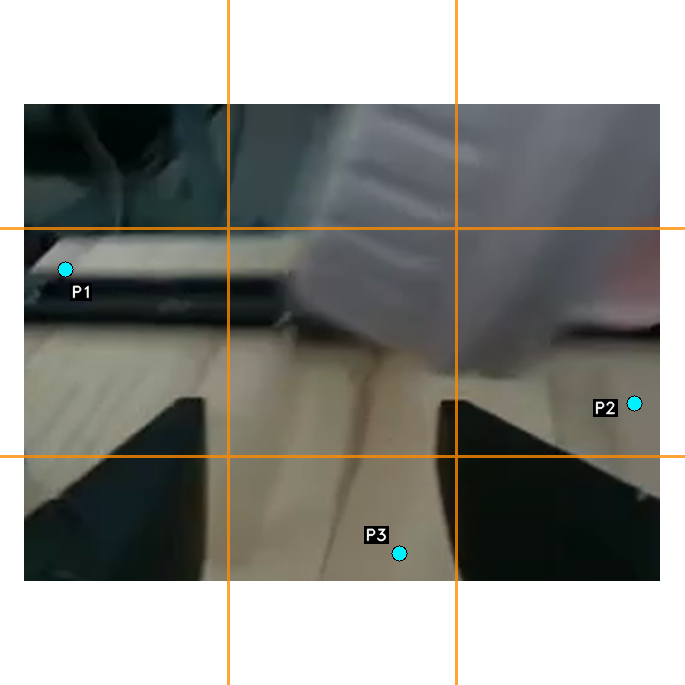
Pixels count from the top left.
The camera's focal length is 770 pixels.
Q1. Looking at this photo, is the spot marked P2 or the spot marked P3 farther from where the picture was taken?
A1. spot marked P2

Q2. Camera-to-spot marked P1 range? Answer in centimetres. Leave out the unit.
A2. 85.8

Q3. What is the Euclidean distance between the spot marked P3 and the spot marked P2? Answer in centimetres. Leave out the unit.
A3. 23.2

